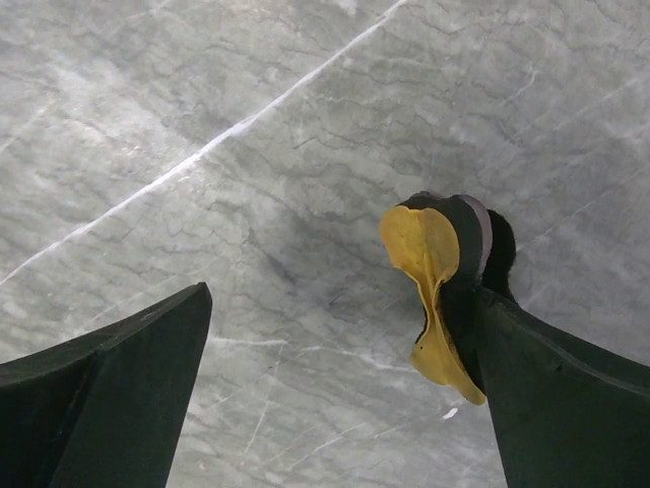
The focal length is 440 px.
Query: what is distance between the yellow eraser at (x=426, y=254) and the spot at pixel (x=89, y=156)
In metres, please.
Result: Approximately 0.130 m.
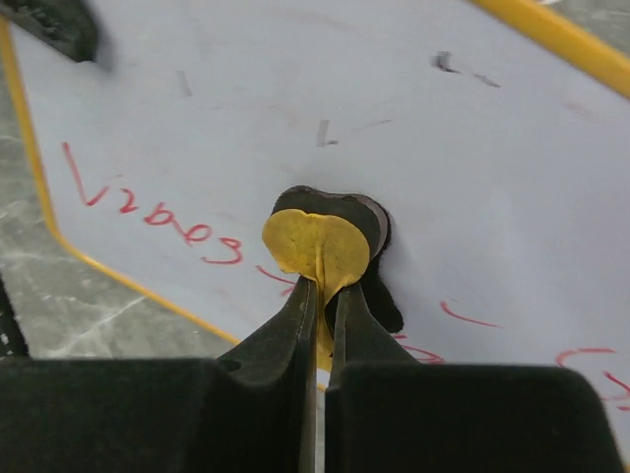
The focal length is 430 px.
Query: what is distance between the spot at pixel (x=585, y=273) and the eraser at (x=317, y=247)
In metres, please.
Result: Approximately 0.084 m.
